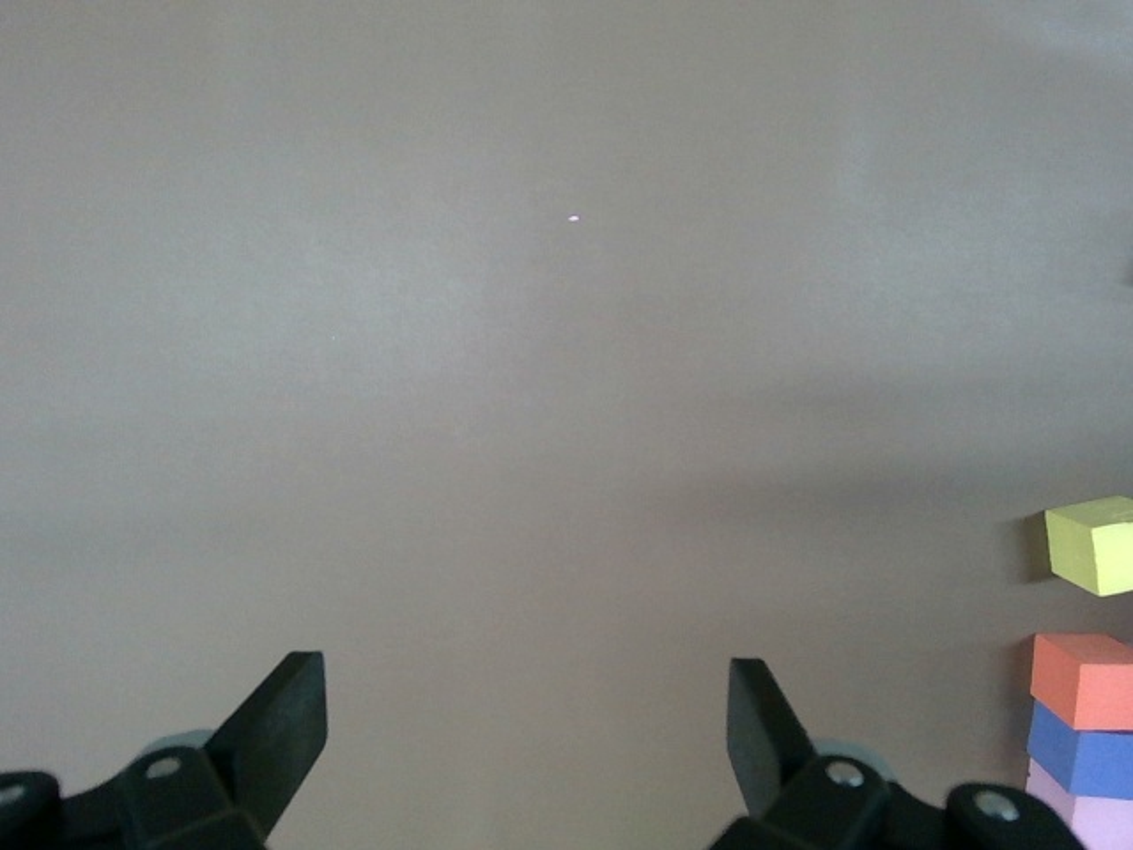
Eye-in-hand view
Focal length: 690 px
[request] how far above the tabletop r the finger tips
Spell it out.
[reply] four hundred fifty millimetres
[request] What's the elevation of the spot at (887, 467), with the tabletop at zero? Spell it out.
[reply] zero millimetres
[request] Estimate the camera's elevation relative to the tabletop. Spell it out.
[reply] six hundred four millimetres
